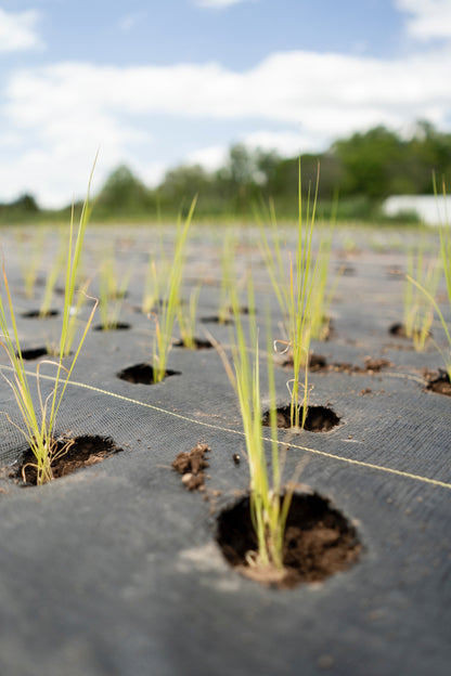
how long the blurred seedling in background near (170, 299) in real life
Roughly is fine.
close to 22 cm
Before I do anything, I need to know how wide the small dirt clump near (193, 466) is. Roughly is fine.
4 cm wide.
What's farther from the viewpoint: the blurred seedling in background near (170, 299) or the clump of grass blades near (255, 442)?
I'd go with the blurred seedling in background.
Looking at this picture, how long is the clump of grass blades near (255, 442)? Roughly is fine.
Best guess, 20 cm.
